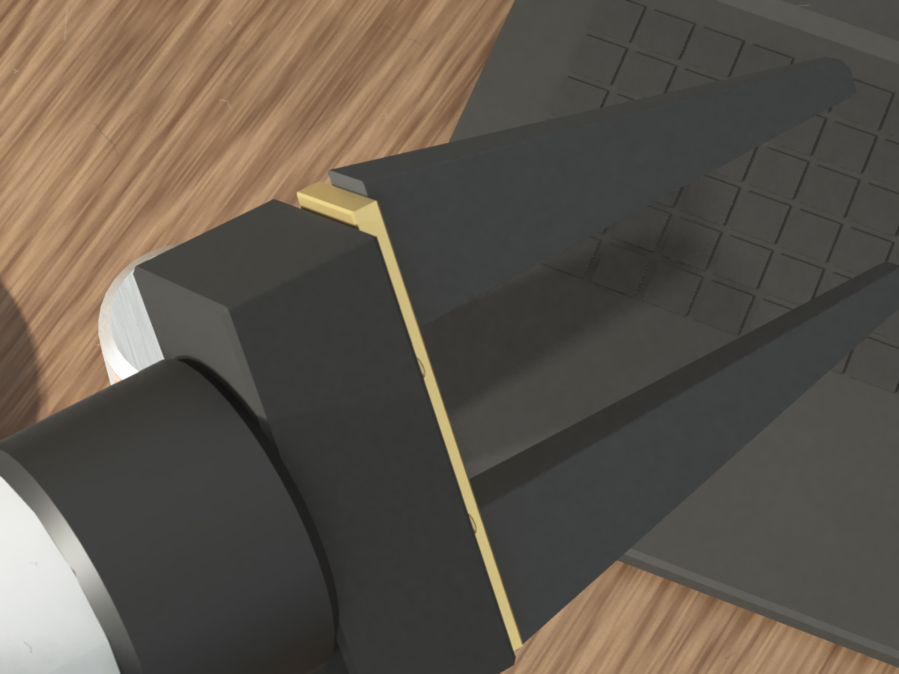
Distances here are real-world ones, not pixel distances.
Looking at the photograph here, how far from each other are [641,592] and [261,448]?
0.463 meters

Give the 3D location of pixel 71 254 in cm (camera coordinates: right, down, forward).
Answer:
(-13.4, -2.9, 100.9)

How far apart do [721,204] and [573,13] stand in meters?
0.094

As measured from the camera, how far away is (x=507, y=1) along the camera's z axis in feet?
3.455

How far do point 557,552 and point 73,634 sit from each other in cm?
11.4

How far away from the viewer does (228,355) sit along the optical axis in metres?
0.511

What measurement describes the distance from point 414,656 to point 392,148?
0.505m

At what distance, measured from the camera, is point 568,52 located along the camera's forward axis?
3.379ft

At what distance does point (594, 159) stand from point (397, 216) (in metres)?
0.045

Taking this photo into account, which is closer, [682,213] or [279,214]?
[279,214]

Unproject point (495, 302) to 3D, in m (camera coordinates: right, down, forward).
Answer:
(0.016, -0.012, 0.988)

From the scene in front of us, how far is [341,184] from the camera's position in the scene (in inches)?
21.14

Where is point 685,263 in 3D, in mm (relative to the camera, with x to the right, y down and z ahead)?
(82, -25, 994)

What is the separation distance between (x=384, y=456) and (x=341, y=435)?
0.010 m

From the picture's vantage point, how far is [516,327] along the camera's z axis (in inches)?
38.74

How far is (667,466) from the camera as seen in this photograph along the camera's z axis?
57.8 centimetres

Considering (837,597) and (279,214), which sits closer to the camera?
(279,214)

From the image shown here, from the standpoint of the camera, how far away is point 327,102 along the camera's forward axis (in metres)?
1.035

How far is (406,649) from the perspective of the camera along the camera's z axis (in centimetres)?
53.8

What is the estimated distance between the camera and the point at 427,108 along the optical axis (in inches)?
40.71
